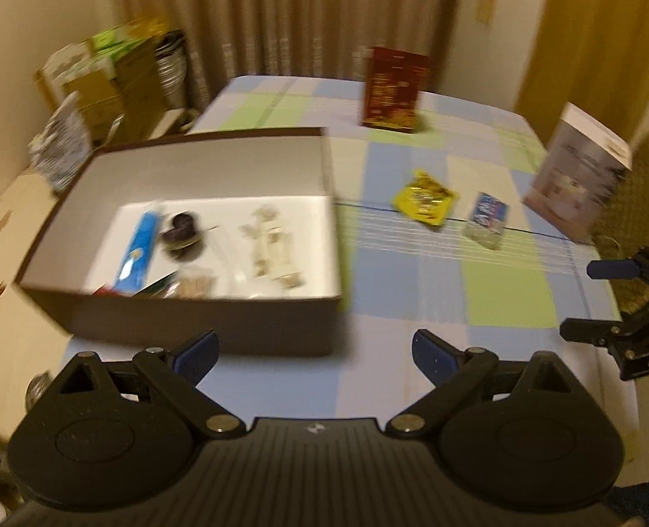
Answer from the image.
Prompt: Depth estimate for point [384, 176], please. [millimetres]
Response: Approx. 502 mm.

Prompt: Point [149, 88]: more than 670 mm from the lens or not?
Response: Yes.

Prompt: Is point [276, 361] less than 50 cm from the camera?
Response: Yes.

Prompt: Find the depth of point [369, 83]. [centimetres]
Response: Approx. 51.0 cm.

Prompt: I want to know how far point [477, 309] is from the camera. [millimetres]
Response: Approx. 362 mm.

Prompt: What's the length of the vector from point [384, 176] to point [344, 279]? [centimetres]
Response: Approx. 21.5 cm.

